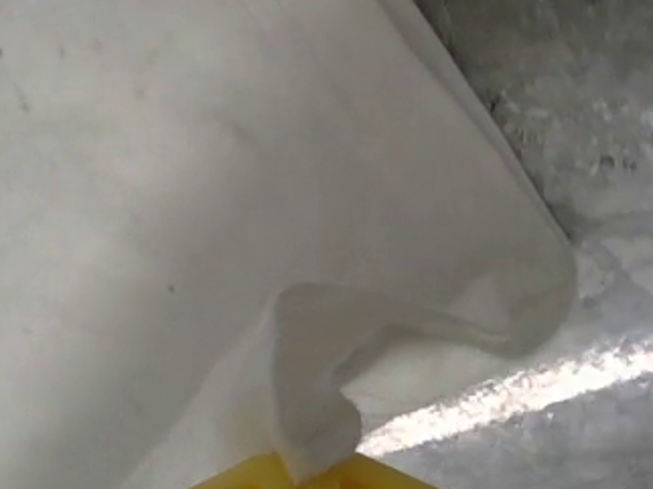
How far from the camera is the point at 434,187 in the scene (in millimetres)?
154

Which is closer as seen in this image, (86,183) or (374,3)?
(374,3)

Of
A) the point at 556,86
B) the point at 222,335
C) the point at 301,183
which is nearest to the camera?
the point at 556,86

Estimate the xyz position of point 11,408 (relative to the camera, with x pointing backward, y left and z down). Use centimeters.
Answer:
(-20.8, 8.4, 4.3)

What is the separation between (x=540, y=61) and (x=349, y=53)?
0.03 m

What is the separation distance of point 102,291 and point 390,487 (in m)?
0.12

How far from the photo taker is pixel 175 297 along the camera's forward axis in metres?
0.18

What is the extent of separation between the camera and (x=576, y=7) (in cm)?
13.4

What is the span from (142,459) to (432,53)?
0.13 meters

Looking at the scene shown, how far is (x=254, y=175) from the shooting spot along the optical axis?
163mm

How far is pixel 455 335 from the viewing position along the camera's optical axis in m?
0.16

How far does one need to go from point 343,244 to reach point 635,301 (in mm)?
57

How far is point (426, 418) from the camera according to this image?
0.574ft

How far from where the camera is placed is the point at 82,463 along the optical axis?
0.21 meters

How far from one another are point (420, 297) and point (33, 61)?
0.10m

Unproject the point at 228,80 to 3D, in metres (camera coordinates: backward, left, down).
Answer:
(-0.156, 0.020, -0.033)

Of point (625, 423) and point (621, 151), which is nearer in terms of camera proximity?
point (621, 151)

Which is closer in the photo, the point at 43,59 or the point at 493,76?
the point at 493,76

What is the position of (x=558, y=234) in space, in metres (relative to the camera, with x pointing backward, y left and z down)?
(-0.151, -0.043, -0.002)

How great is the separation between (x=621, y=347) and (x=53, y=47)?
0.13 m

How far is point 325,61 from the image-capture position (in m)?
0.15

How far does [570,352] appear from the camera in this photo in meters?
0.16

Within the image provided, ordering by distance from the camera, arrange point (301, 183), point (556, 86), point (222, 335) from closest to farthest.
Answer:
point (556, 86) → point (301, 183) → point (222, 335)
